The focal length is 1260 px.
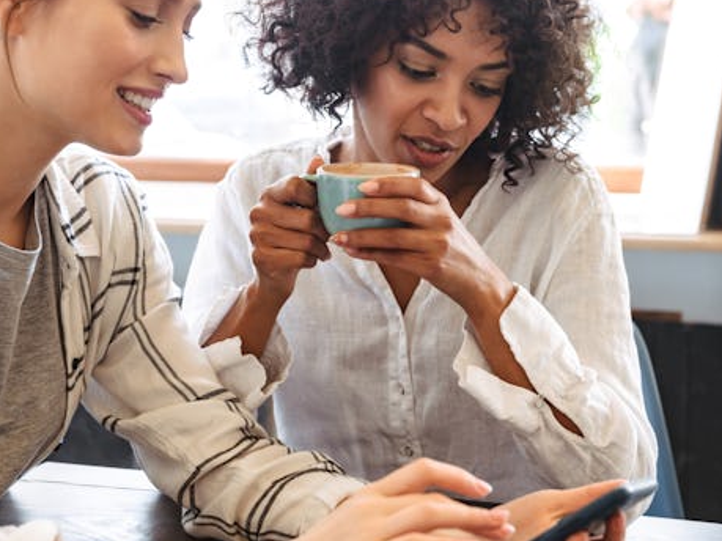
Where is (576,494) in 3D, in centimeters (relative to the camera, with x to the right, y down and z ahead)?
(19, 20, 115)

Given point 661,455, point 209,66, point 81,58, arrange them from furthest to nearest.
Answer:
point 209,66 > point 661,455 > point 81,58

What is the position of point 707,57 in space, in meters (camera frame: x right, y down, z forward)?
(0.64, -0.40, 2.38)

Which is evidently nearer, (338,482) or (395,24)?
(338,482)

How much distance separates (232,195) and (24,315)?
0.46 metres

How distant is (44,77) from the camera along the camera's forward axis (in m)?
1.21

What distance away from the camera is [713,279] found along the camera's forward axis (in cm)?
253

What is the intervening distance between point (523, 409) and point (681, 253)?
4.23 ft

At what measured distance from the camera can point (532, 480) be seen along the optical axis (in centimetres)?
161

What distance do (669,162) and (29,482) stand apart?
60.7 inches

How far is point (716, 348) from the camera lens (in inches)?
95.8

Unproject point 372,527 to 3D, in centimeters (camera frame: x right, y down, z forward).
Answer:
(1, 20, 102)

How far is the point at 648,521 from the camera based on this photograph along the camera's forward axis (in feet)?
4.34

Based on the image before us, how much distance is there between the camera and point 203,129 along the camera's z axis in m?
2.94

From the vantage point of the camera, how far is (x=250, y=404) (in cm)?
141

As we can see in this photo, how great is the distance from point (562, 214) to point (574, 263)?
0.07 meters

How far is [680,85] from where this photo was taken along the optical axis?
97.9 inches

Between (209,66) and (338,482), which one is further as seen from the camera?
(209,66)

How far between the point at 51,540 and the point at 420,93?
754 millimetres

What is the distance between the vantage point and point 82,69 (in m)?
1.20

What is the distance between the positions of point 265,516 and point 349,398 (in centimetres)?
43

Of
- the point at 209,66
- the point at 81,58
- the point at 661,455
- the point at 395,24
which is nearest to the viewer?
the point at 81,58

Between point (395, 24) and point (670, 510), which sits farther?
point (670, 510)
